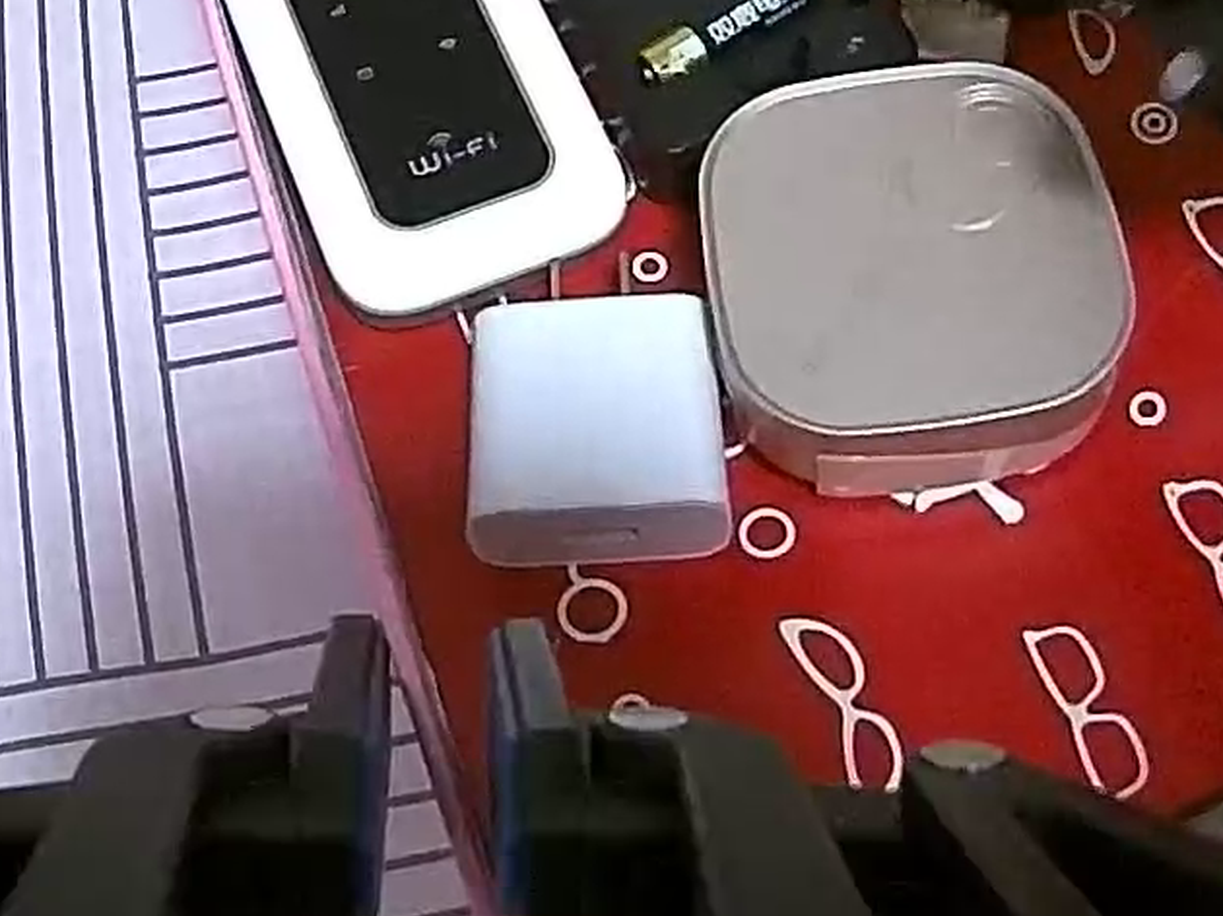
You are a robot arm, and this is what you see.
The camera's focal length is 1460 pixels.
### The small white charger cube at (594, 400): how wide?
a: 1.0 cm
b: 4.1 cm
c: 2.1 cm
b

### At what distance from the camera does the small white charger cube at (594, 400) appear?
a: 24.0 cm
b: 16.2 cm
a

